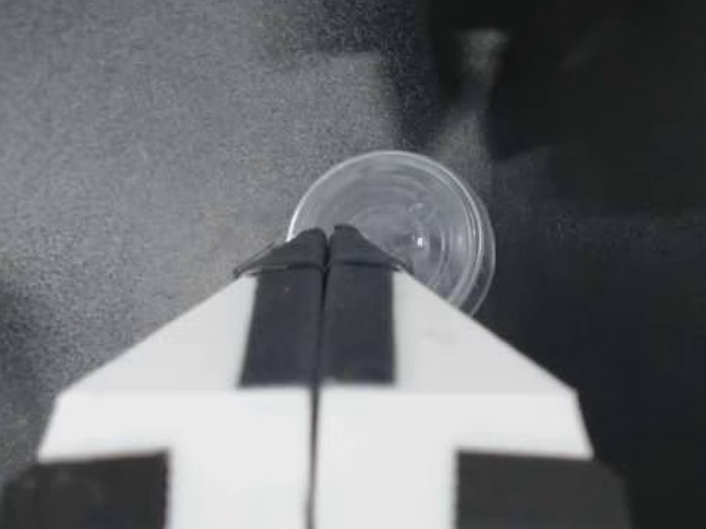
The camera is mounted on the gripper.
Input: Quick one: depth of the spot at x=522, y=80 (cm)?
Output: 24.6 centimetres
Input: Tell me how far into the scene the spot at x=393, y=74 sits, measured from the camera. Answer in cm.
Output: 25.5 centimetres
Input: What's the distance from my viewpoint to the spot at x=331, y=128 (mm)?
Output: 255 millimetres
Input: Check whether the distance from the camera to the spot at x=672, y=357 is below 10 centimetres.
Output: No
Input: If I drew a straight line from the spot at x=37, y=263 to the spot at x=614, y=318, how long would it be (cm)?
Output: 15.8 centimetres
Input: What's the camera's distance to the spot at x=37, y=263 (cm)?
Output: 26.6 centimetres
